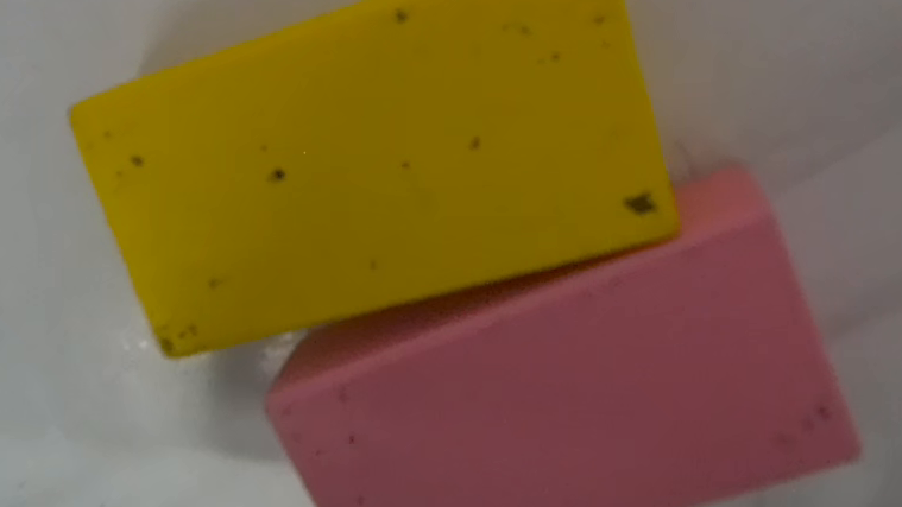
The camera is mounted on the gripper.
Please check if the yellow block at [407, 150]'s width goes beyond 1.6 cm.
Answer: yes
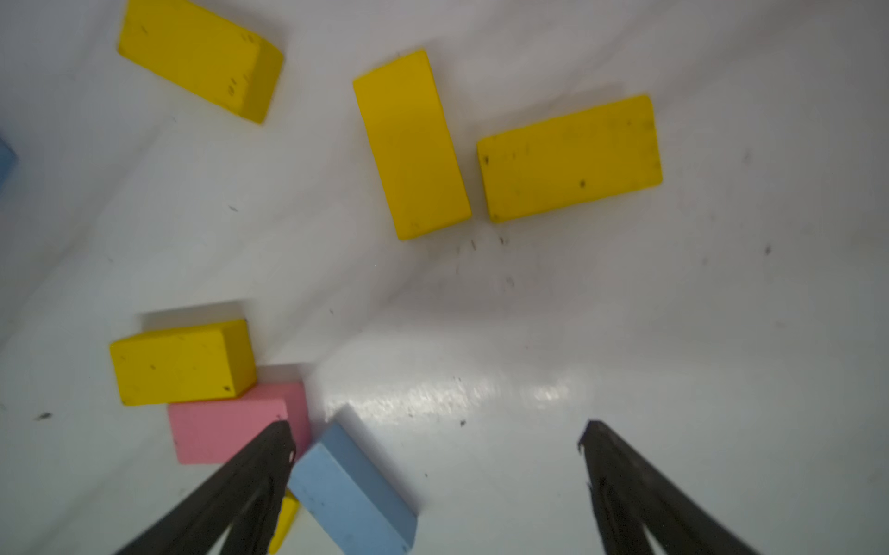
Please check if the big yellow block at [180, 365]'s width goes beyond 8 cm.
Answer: no
